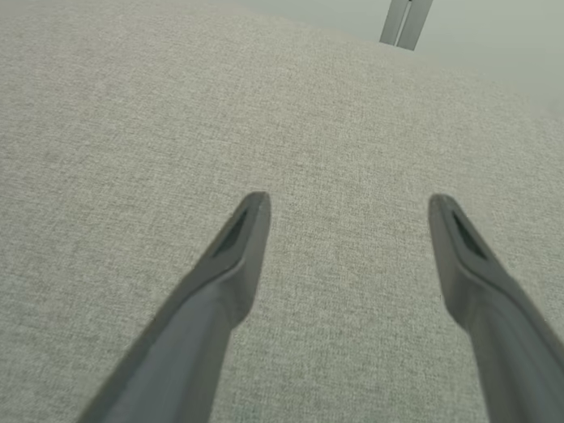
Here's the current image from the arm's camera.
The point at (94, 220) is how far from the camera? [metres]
It's 0.202 m away.
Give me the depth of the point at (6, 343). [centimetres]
Roughly 16.7 cm from the viewpoint.
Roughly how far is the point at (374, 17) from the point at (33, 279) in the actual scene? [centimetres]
Somewhere around 74.0 cm.
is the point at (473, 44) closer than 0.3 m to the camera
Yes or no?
no
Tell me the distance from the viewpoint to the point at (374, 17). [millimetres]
The camera is 729 mm from the point at (374, 17).
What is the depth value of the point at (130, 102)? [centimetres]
Somewhere near 26.5 cm.
